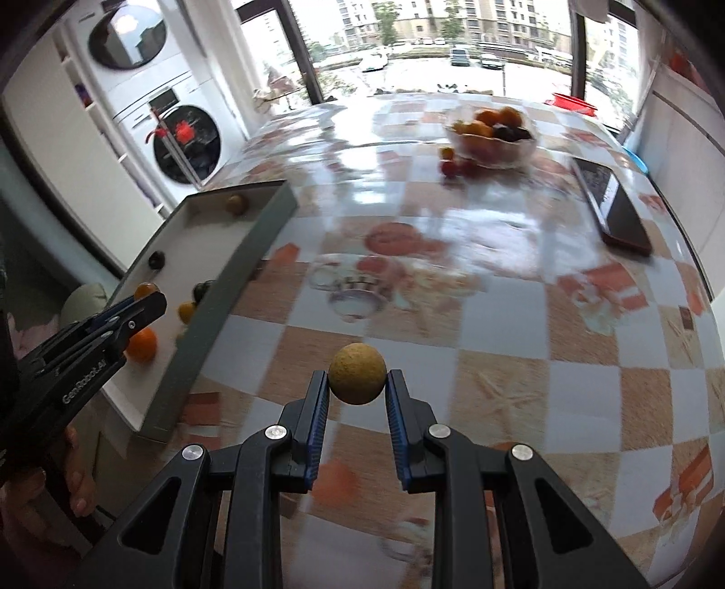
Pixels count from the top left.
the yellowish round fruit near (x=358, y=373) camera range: 11 cm
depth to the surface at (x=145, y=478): 16 cm
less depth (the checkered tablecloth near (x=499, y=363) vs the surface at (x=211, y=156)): The checkered tablecloth near (x=499, y=363)
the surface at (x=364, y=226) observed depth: 26 cm
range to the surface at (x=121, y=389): 22 cm
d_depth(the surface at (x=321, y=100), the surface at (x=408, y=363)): 130 cm
